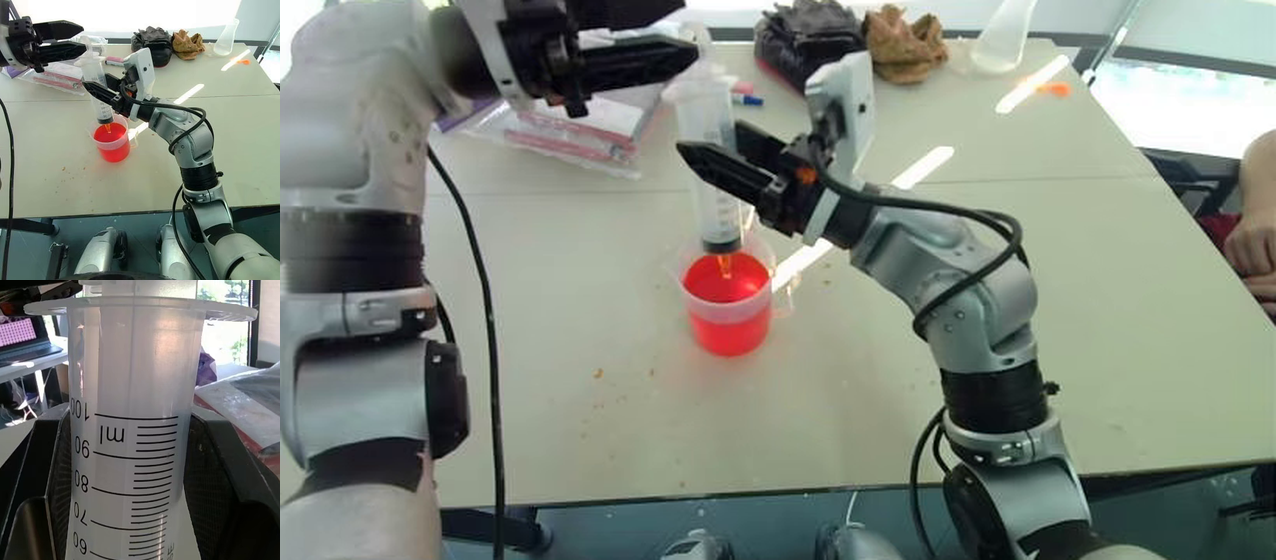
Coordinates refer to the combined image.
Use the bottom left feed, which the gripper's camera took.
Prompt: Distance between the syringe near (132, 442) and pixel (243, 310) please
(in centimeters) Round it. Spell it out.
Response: four centimetres

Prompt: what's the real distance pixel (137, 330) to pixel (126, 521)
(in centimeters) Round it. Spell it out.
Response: five centimetres

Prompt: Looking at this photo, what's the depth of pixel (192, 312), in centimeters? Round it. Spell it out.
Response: seven centimetres

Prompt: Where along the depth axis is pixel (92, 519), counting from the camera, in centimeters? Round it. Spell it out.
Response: nine centimetres

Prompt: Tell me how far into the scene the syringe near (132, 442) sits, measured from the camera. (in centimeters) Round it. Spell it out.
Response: eight centimetres

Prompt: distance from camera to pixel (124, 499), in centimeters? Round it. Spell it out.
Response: eight centimetres

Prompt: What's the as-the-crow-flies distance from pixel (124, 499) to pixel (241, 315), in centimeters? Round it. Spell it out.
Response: six centimetres

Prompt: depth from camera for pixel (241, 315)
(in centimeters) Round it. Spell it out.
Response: eight centimetres

